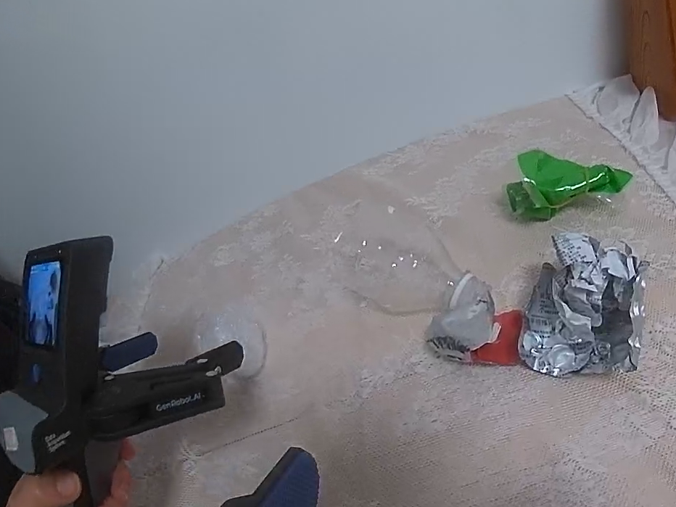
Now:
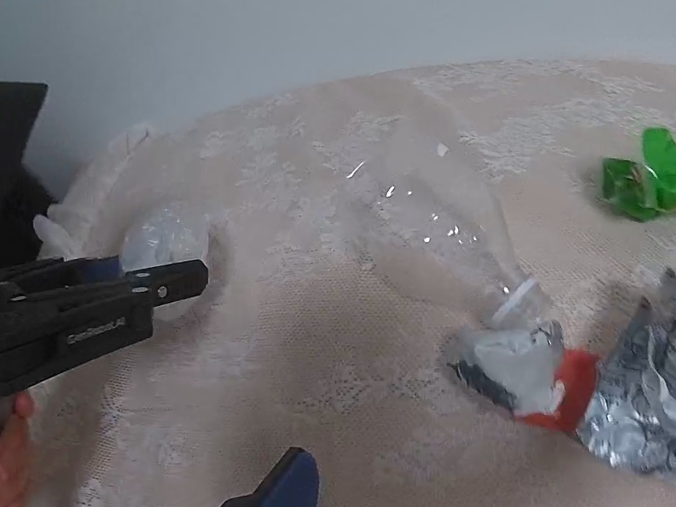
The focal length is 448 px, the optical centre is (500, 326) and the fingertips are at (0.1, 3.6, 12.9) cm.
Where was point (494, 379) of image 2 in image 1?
[456, 336]
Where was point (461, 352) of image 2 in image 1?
[434, 330]
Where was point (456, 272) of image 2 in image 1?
[423, 289]
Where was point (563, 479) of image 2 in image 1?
[525, 395]
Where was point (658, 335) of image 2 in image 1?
[559, 281]
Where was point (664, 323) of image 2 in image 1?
[561, 273]
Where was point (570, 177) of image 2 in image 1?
[489, 206]
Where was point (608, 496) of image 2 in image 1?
[559, 396]
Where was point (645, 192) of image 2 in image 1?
[532, 196]
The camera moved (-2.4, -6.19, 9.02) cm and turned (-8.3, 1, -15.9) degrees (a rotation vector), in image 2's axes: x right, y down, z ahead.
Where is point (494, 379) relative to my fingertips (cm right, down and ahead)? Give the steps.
Same point in image 1: (456, 336)
Lens distortion: small
Corrected for the turn = (456, 336) rotated by (8.3, -1, 15.9) degrees = (456, 258)
Parallax in y = 258 - 379 = -121 px
Pixels from centre = 258 - 326 = -68 px
Depth = (focal length * move down - pixels from centre * move ahead) / parallax = (448 * (-6.19) - (-68) * 9.02) / (-121) = (-2773.12 - (-613.36)) / (-121) = -2159.76 / (-121) = 17.8 cm
Right of the camera = (x - centre x) * depth / focal length = (494 - 500) * 17.8 / 448 = -0.2 cm
Down from the camera = (y - centre y) * depth / focal length = (379 - 326) * 17.8 / 448 = 2.1 cm
Offset = (right, down, depth) - fingertips = (-0.2, 2.1, 17.8) - (0.1, 3.6, 12.9) = (-0.3, -1.5, 4.9) cm
Between the fingers? no
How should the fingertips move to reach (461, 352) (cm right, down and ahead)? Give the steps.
Same point in image 1: (434, 330)
Lens distortion: small
Corrected for the turn = (434, 330) rotated by (8.3, -1, 15.9) degrees = (436, 246)
Parallax in y = 246 - 352 = -106 px
Pixels from centre = 246 - 326 = -80 px
Depth = (focal length * move down - pixels from centre * move ahead) / parallax = (448 * (-6.19) - (-80) * 9.02) / (-106) = (-2773.12 - (-721.6)) / (-106) = -2051.52 / (-106) = 19.4 cm
Right of the camera = (x - centre x) * depth / focal length = (461 - 500) * 19.4 / 448 = -1.7 cm
Down from the camera = (y - centre y) * depth / focal length = (352 - 326) * 19.4 / 448 = 1.1 cm
Offset = (right, down, depth) - fingertips = (-1.7, 1.1, 19.4) - (0.1, 3.6, 12.9) = (-1.8, -2.5, 6.5) cm
Between the fingers? no
